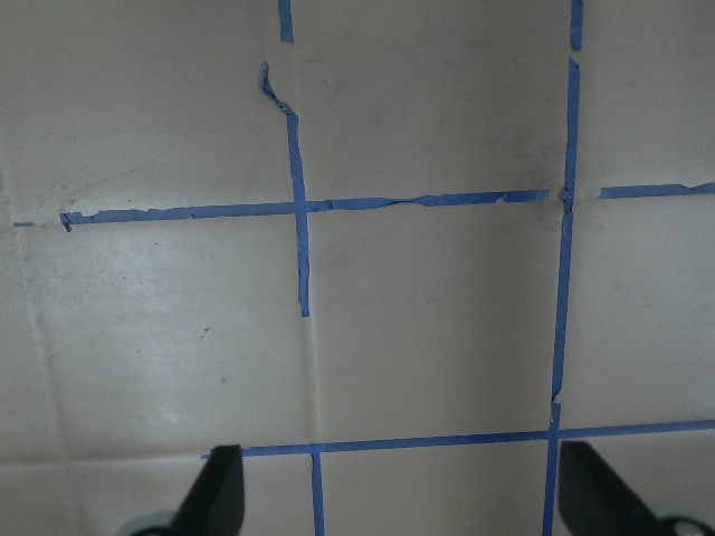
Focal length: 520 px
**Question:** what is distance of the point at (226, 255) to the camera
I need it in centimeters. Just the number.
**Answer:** 46.1

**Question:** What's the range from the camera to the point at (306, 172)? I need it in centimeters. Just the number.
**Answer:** 44.5

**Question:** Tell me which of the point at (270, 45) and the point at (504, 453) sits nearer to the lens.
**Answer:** point at (270, 45)

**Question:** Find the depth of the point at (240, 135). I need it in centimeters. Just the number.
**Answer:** 43.6

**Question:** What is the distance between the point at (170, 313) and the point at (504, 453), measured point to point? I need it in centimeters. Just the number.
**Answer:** 35.4

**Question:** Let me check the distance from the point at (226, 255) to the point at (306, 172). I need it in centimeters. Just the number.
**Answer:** 10.3

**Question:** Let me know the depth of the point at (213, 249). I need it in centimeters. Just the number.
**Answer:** 45.9

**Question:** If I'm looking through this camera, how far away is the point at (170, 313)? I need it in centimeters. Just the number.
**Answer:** 47.2

